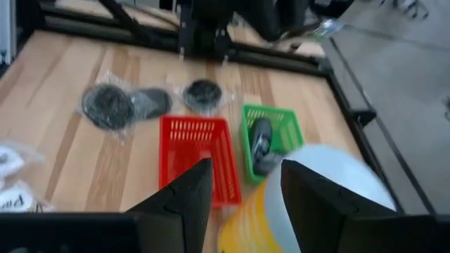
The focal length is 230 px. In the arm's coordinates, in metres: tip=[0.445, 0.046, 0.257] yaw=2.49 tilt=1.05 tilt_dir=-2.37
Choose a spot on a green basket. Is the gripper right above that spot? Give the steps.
Green basket: pixel (286, 138)
Where the gripper would land: below the picture
Gap right in the picture ≈ 0.177 m
Gap up in the picture ≈ 0.214 m
Picture right, in the arm's axes = (cos(yaw), sin(yaw)) = (cos(2.49), sin(2.49)) = (-0.795, 0.606)
Picture up, in the arm's axes = (-sin(yaw), cos(yaw)) = (-0.606, -0.795)
Move = gap right × picture right + gap up × picture up = 0.177 × (-0.795, 0.606) + 0.214 × (-0.606, -0.795) = (-0.270, -0.063) m
New position = tip + move = (0.445, 0.046) + (-0.270, -0.063) = (0.175, -0.017) m
Length of the move = √((-0.270)² + (-0.063)²) = 0.277 m
Lined up (within 0.02 m)? 0.277 ≥ 0.02, so no
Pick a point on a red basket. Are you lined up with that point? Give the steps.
Red basket: pixel (194, 137)
Where the gripper would land: below the picture
Gap right in the picture ≈ -0.004 m
Gap up in the picture ≈ 0.192 m
Picture right, in the arm's axes = (cos(yaw), sin(yaw)) = (cos(2.49), sin(2.49)) = (-0.795, 0.606)
Picture up, in the arm's axes = (-sin(yaw), cos(yaw)) = (-0.606, -0.795)
Move = gap right × picture right + gap up × picture up = -0.004 × (-0.795, 0.606) + 0.192 × (-0.606, -0.795) = (-0.113, -0.155) m
New position = tip + move = (0.445, 0.046) + (-0.113, -0.155) = (0.332, -0.109) m
Length of the move = √((-0.113)² + (-0.155)²) = 0.192 m
Lined up (within 0.02 m)? 0.192 ≥ 0.02, so no
